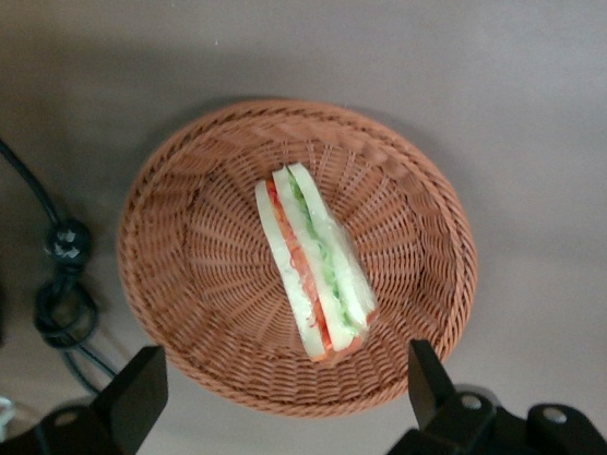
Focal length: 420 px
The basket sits 400 millimeters from the camera.
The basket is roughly 287 millimeters across.
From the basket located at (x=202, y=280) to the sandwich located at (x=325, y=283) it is 167 millimeters.
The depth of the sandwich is 287 millimeters.
